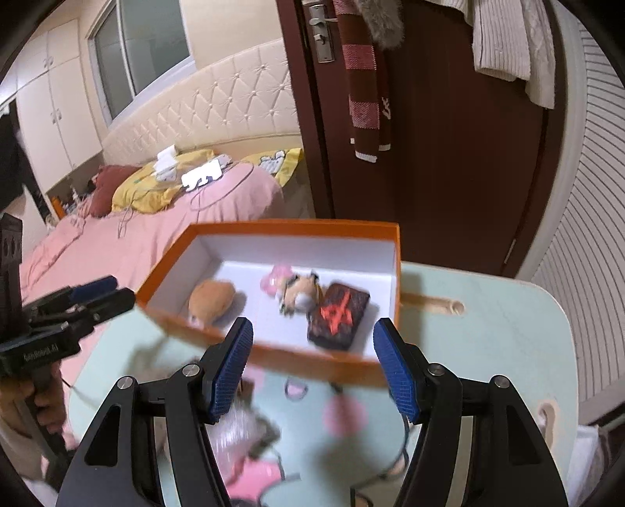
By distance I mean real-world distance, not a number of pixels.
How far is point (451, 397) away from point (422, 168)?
70.0 centimeters
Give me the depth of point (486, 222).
61.3 centimeters
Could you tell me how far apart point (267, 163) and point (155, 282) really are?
60.3 centimeters
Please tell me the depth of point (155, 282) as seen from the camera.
22.4 centimeters
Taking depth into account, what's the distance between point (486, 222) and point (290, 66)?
76.8 centimeters
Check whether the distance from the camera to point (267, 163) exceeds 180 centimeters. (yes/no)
No
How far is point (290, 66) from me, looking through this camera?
53.1 centimeters
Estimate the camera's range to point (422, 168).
61.3 centimeters
